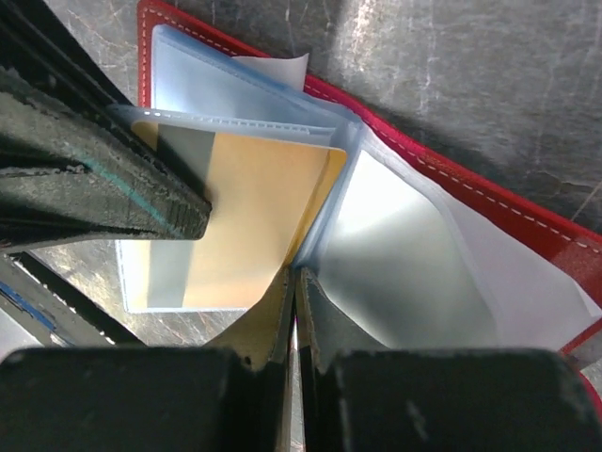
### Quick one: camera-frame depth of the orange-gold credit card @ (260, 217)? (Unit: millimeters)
123 millimeters

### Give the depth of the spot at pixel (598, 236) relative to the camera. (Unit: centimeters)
9 centimeters

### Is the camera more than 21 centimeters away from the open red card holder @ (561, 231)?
no

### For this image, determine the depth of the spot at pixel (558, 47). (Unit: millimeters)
82 millimeters

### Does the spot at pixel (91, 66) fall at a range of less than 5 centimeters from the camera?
no

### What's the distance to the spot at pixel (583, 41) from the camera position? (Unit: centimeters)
8 centimeters

